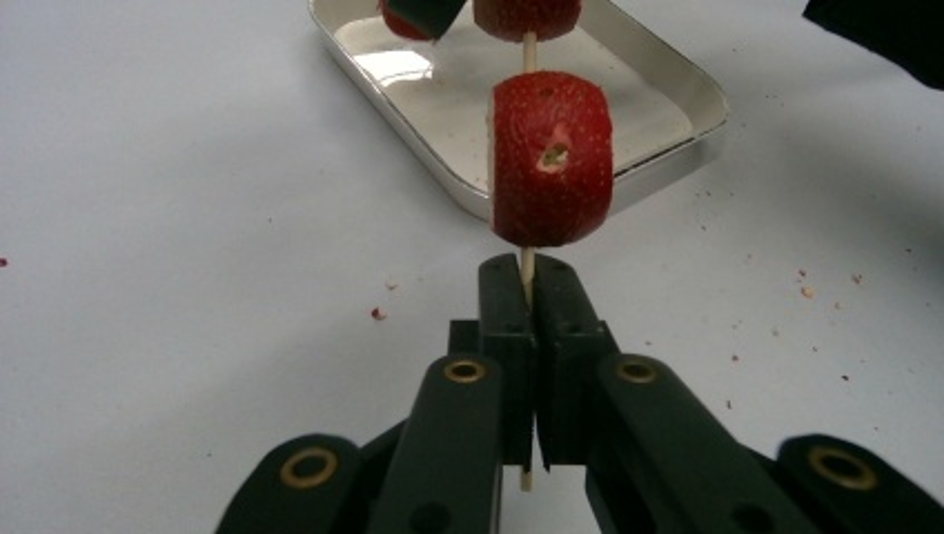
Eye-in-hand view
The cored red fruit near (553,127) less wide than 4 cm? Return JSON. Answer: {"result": true}
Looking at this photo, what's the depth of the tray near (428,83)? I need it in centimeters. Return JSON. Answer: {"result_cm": 20.7}
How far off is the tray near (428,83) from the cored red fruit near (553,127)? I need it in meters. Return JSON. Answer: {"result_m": 0.147}
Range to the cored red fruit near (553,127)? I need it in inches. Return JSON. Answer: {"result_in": 2.9}
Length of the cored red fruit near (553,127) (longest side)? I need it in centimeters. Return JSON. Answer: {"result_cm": 2.8}
